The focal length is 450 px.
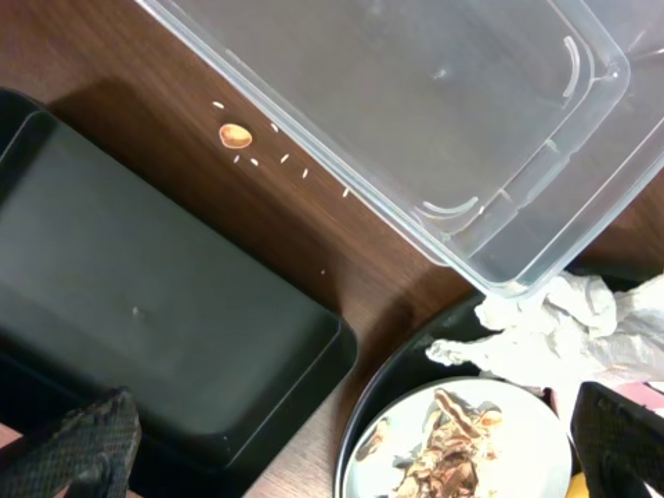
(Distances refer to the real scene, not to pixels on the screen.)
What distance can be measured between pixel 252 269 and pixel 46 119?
16.0 cm

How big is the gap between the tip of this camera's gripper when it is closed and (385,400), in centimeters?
26.5

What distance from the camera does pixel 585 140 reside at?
0.978 feet

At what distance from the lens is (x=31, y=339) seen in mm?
330

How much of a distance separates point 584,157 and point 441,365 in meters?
0.181

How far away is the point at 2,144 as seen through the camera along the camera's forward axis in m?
0.294

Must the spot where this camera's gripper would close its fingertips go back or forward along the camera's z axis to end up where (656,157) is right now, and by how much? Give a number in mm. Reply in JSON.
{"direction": "forward", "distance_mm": 121}

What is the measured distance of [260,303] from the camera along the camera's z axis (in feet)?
1.084

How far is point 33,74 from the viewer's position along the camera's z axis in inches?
11.45

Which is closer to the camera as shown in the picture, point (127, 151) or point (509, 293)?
point (509, 293)

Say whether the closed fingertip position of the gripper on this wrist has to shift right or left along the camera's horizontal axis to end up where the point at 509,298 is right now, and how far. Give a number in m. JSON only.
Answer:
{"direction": "right", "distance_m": 0.087}

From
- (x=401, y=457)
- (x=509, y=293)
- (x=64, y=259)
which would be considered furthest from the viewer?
(x=401, y=457)

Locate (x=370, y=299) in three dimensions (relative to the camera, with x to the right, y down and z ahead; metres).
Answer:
(0.029, 0.038, 0.334)

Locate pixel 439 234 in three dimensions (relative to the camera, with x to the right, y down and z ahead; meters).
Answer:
(0.077, -0.010, 0.317)

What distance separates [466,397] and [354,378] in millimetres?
90

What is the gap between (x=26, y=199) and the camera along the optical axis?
306 mm

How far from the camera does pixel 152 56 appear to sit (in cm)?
29.0

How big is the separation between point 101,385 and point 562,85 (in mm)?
395

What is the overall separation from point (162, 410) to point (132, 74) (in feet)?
0.788

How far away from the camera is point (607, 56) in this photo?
11.51 inches

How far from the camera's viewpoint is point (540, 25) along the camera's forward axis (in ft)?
0.953

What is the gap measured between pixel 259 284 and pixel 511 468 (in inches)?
9.96

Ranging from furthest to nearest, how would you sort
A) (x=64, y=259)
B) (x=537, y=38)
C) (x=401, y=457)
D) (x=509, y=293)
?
1. (x=401, y=457)
2. (x=64, y=259)
3. (x=537, y=38)
4. (x=509, y=293)

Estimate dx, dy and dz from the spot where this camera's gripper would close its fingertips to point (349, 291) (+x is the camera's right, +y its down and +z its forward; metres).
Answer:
(0.008, -0.003, 0.237)

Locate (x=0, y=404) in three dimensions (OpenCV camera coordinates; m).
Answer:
(-0.218, 0.103, 0.308)

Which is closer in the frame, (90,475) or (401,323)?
(90,475)
